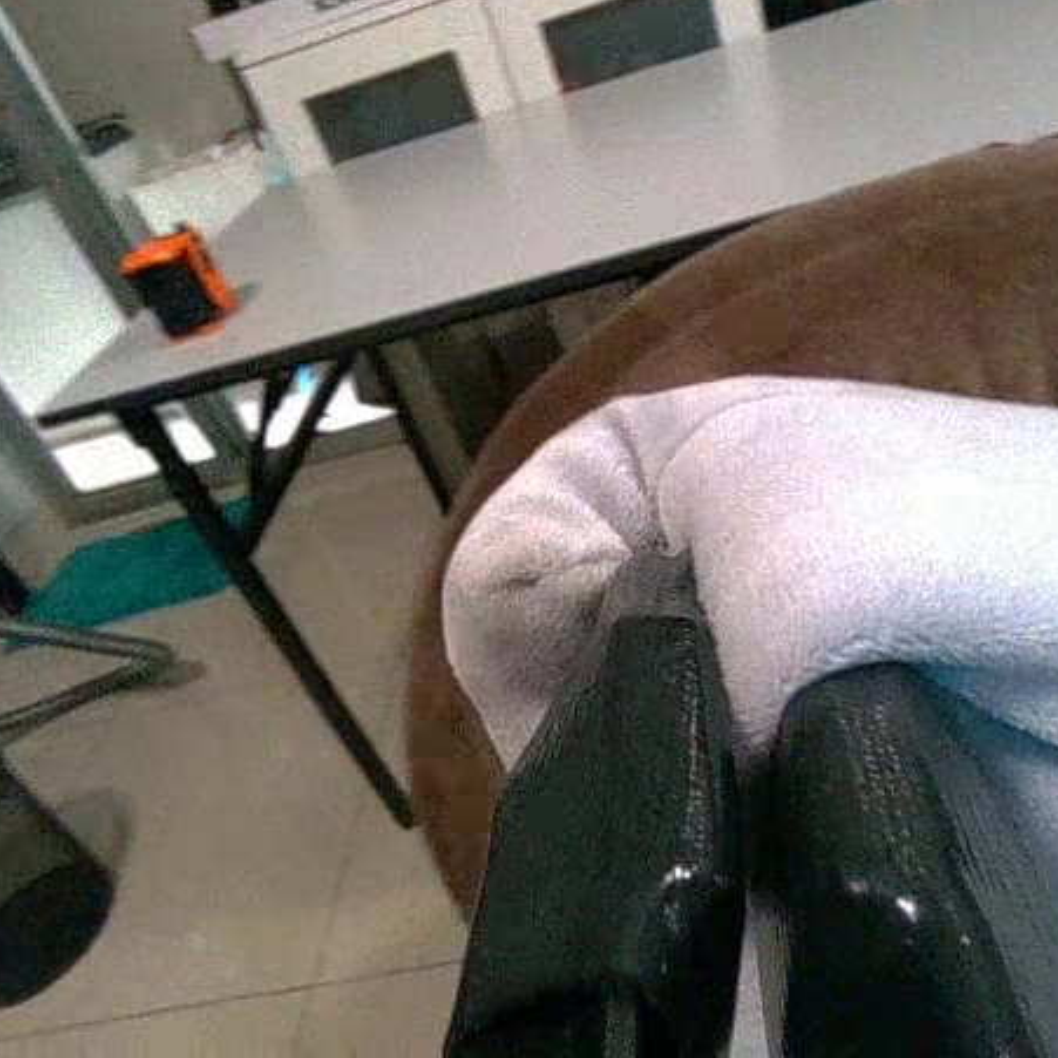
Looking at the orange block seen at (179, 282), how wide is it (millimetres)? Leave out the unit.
72
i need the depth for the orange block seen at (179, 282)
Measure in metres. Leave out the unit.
0.865
